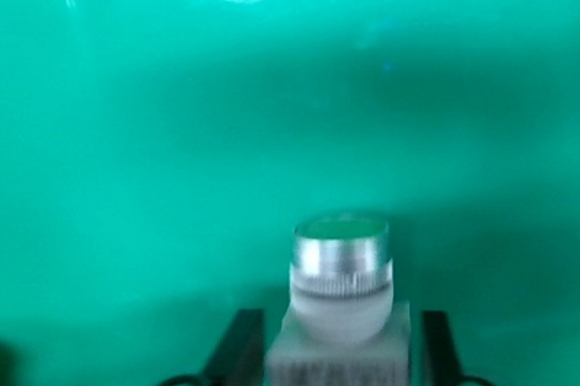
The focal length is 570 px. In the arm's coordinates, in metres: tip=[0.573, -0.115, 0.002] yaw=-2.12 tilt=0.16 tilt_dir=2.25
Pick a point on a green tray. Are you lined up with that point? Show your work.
Green tray: pixel (488, 64)
Spot straight below the gripper: (340, 342)
Offset right in the picture ≈ 0.042 m
Offset up in the picture ≈ 0.079 m
Picture right, in the arm's axes = (cos(yaw), sin(yaw)) = (cos(-2.12), sin(-2.12)) = (-0.522, -0.853)
Picture up, in the arm's axes = (-sin(yaw), cos(yaw)) = (0.853, -0.522)
Move = offset right · picture right + offset up · picture up = 0.042 · (-0.522, -0.853) + 0.079 · (0.853, -0.522) = (0.045, -0.077) m
New position = tip + move = (0.573, -0.115) + (0.045, -0.077) = (0.618, -0.192) m
Length of the move = √(0.045² + (-0.077)²) = 0.089 m
Lined up (within 0.02 m)? 0.089 ≥ 0.02, so no
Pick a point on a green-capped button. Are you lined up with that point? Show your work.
Green-capped button: pixel (340, 319)
Spot straight below the gripper: (340, 342)
Offset right in the picture ≈ 0.004 m
Offset up in the picture ≈ 0.022 m
Picture right, in the arm's axes = (cos(yaw), sin(yaw)) = (cos(-2.12), sin(-2.12)) = (-0.522, -0.853)
Picture up, in the arm's axes = (-sin(yaw), cos(yaw)) = (0.853, -0.522)
Move = offset right · picture right + offset up · picture up = 0.004 · (-0.522, -0.853) + 0.022 · (0.853, -0.522) = (0.017, -0.015) m
New position = tip + move = (0.573, -0.115) + (0.017, -0.015) = (0.590, -0.130) m
Length of the move = √(0.017² + (-0.015)²) = 0.023 m
Lined up (within 0.02 m)? 0.023 ≥ 0.02, so no
